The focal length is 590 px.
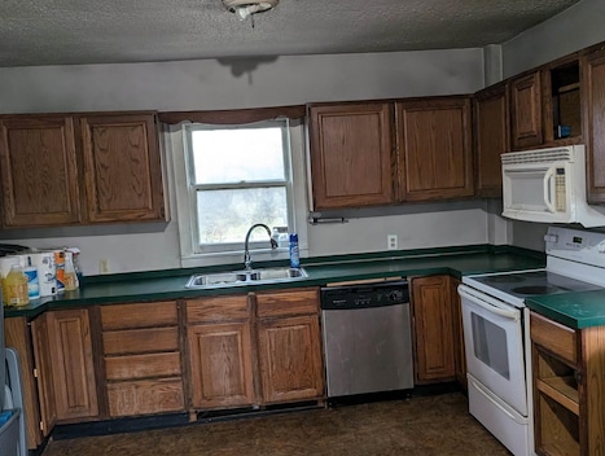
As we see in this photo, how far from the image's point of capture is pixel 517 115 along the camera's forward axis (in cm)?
346

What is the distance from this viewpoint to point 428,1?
10.2 ft

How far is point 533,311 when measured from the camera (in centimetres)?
280

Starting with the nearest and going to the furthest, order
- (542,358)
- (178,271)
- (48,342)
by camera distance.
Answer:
(542,358) < (48,342) < (178,271)

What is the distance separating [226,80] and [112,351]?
2.00 m

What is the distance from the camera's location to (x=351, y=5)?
3.07m

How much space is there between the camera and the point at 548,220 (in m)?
3.01

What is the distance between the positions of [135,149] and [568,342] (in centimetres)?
281

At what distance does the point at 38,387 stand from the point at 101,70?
2.15m

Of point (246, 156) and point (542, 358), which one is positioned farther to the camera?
point (246, 156)

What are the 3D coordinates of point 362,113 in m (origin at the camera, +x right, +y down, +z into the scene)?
(0.40, -0.78, 4.01)

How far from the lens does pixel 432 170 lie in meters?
4.09

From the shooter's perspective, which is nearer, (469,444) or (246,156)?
(469,444)

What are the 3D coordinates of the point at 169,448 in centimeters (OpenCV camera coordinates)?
(-79, 131, 346)

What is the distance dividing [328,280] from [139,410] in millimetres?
1442

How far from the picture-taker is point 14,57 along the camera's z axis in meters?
3.79

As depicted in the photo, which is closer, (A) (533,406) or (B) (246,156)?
(A) (533,406)

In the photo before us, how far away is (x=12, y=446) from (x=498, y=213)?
346 centimetres

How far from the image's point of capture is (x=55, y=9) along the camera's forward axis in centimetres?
287

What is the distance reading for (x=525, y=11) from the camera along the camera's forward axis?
3.40 meters

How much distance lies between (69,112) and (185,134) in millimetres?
802

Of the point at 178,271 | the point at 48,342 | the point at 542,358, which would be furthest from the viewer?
the point at 178,271

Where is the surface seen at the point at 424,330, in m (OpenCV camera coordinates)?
(0.81, 0.68, 3.89)
